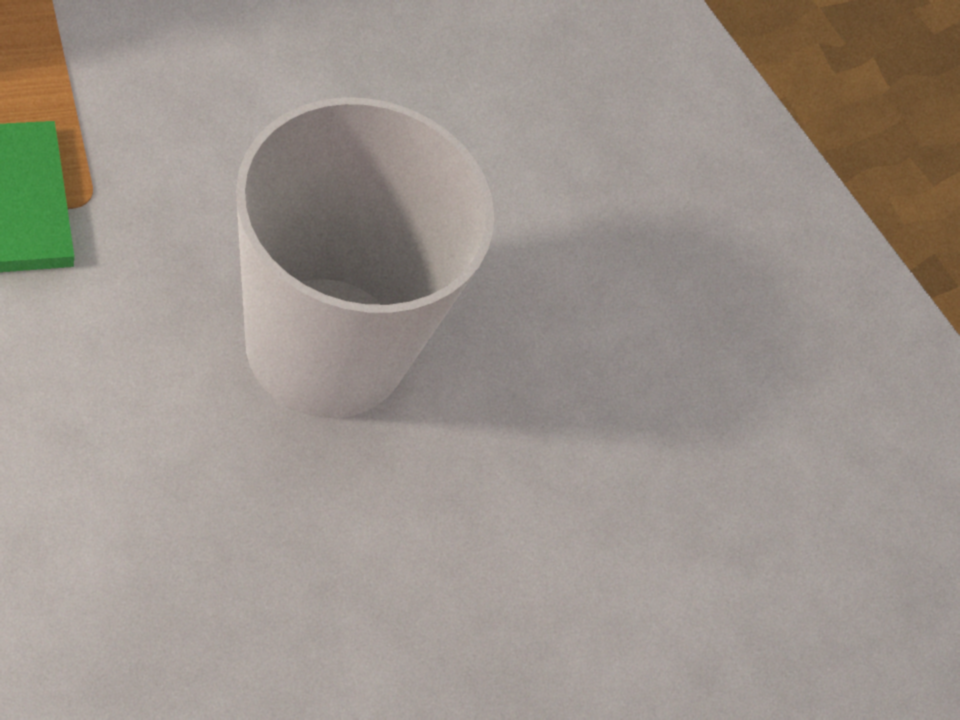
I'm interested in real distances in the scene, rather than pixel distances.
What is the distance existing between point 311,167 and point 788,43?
1.270 metres

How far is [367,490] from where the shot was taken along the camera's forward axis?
709mm

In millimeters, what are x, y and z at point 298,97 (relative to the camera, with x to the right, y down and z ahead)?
(-75, -109, 794)

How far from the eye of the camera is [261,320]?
67.4 centimetres

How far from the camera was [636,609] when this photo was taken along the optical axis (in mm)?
707

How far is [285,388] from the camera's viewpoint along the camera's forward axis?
70.6cm

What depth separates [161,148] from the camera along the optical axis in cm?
76.7

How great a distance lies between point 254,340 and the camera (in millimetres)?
696

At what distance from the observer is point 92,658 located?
65.4 centimetres

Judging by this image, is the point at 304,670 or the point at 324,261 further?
the point at 324,261

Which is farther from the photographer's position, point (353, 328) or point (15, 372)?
point (15, 372)

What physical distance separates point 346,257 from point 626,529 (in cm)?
15.0

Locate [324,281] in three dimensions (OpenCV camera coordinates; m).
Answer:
(-0.061, -0.031, 0.746)

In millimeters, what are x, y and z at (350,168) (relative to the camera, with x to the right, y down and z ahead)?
(-47, -70, 699)

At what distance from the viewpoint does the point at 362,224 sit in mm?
722

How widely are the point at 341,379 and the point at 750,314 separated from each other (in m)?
0.192

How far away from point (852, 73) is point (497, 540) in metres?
1.276

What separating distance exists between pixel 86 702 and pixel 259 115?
26.1cm

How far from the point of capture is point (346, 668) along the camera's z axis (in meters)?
0.671

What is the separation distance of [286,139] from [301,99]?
0.127 metres

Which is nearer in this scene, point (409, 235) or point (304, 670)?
point (304, 670)
